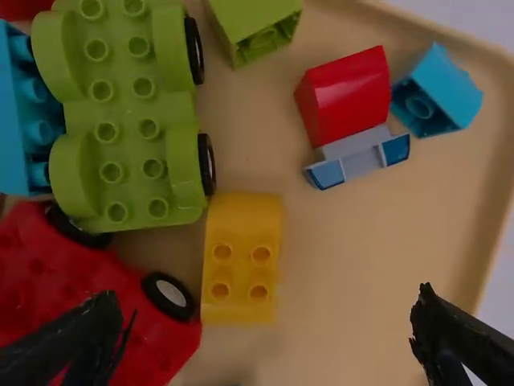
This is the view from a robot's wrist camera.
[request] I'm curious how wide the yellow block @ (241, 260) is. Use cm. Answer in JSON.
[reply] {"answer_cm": 3.1}
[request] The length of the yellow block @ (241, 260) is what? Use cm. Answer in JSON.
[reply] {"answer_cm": 5.8}
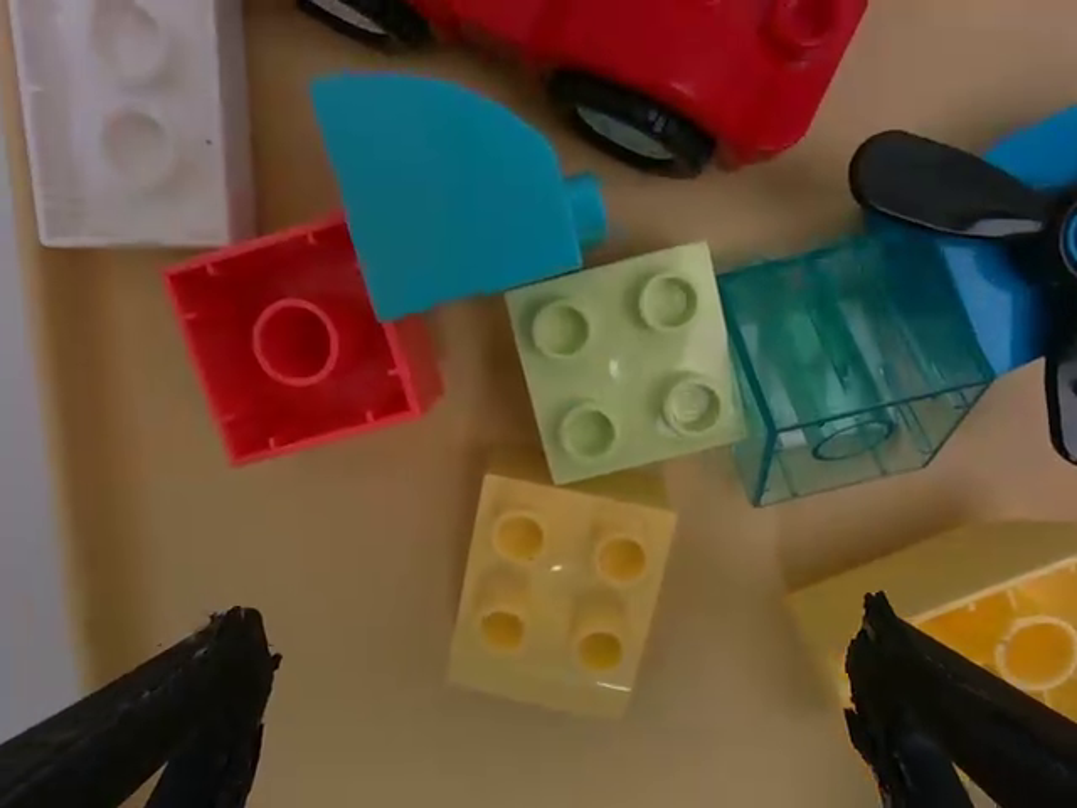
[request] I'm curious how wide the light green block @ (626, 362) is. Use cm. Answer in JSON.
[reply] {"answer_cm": 3.2}
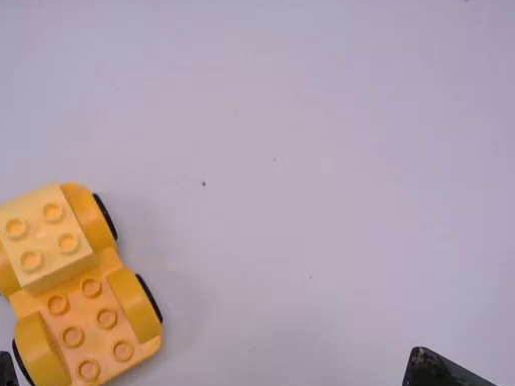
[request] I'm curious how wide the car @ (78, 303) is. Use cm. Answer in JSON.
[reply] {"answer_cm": 5.1}
